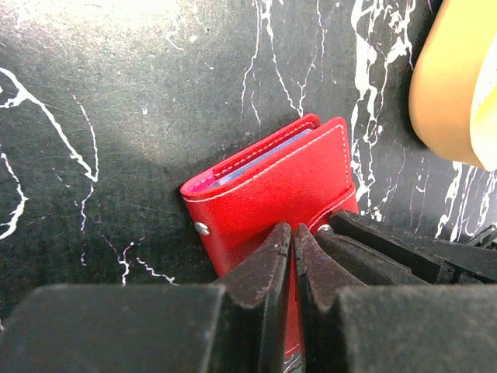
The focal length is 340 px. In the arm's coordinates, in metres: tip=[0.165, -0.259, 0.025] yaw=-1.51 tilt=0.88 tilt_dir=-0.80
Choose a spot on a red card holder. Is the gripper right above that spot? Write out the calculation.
Red card holder: at (295, 188)
Spot straight below the gripper: (269, 219)
Error right in the picture ≈ 0.002 m
Error up in the picture ≈ 0.019 m
Picture right, in the arm's axes = (cos(yaw), sin(yaw)) = (cos(-1.51), sin(-1.51)) = (0.061, -0.998)
Picture up, in the arm's axes = (-sin(yaw), cos(yaw)) = (0.998, 0.061)
Move = error right * picture right + error up * picture up = 0.002 * (0.061, -0.998) + 0.019 * (0.998, 0.061) = (0.019, -0.001) m
New position = tip + move = (0.165, -0.259) + (0.019, -0.001) = (0.184, -0.260) m
Length of the move = sqrt(0.019^2 + (-0.001)^2) = 0.019 m
Lined up (within 0.02 m)? 0.019 < 0.02, so yes
